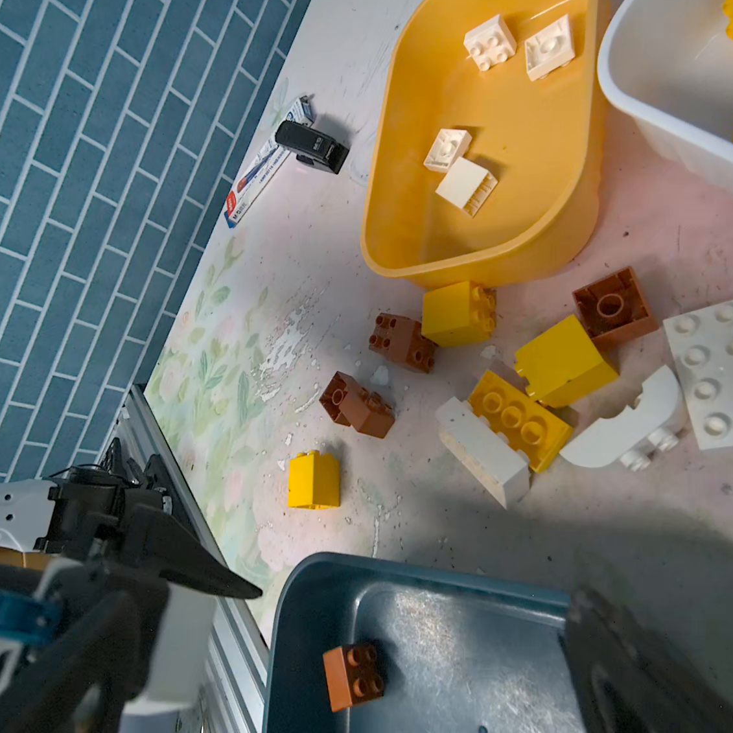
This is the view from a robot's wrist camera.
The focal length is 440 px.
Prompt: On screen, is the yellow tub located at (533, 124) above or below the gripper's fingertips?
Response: above

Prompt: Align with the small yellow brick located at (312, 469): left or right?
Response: left

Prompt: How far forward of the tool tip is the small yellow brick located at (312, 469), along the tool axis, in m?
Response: 0.227 meters

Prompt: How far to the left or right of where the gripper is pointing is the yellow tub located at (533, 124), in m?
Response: right by 0.151 meters

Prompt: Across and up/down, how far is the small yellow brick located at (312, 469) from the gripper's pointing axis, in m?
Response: left by 0.021 meters / down by 0.152 meters

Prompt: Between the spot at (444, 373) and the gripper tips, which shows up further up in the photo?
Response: the spot at (444, 373)

